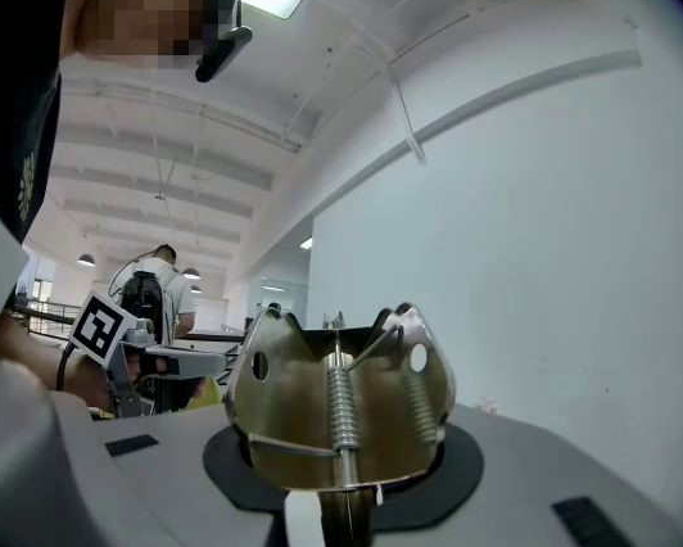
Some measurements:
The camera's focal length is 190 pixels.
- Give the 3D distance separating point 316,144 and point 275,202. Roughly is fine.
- 1125 millimeters.
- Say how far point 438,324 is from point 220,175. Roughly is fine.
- 3538 millimeters.
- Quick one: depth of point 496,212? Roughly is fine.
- 556 millimeters.
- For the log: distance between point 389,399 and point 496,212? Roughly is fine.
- 755 millimeters.
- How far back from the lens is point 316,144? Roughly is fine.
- 1916 millimeters.
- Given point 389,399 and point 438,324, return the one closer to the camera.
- Point 389,399.
